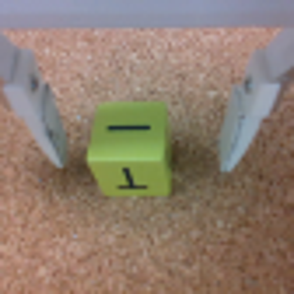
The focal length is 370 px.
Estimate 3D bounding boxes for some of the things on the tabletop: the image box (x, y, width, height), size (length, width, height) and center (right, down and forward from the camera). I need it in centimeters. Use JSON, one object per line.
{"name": "green cube", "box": [88, 102, 84, 94], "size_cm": [3.5, 3.4, 3.7], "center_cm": [-0.5, 0.2, 18.2]}

